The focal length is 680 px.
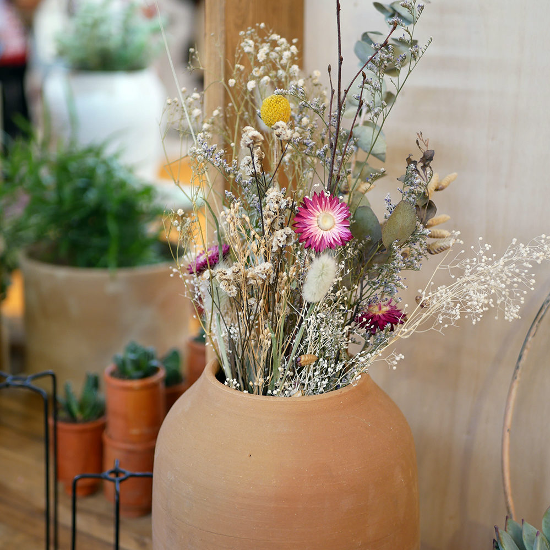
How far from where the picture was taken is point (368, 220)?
0.72 m

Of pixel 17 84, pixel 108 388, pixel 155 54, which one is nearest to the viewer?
pixel 108 388

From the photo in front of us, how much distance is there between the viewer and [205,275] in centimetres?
70

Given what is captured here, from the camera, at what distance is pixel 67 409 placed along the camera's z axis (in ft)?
3.94

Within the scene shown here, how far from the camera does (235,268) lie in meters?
0.68

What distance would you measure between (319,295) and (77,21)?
1657 millimetres

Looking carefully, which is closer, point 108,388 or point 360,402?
point 360,402

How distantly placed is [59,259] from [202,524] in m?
1.05

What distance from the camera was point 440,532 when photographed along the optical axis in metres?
0.97

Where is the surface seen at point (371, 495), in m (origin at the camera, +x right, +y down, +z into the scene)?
(0.10, 0.22, 0.67)

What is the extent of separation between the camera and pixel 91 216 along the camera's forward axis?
1546 millimetres

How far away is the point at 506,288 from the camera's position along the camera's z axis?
2.84 feet

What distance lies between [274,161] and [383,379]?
0.40m

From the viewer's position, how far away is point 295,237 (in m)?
0.73

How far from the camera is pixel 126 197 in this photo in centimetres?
152

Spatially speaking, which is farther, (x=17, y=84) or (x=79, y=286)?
(x=17, y=84)

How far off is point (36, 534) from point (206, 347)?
1.36 feet

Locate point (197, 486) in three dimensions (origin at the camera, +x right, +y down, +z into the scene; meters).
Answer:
(-0.08, 0.21, 0.68)

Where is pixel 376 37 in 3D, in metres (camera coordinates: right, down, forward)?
(0.13, -0.30, 0.87)

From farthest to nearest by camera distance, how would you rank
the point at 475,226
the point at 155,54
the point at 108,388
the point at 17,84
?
the point at 17,84
the point at 155,54
the point at 108,388
the point at 475,226

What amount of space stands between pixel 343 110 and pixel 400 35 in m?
0.22

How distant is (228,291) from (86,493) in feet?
2.32

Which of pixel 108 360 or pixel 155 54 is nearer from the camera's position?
pixel 108 360
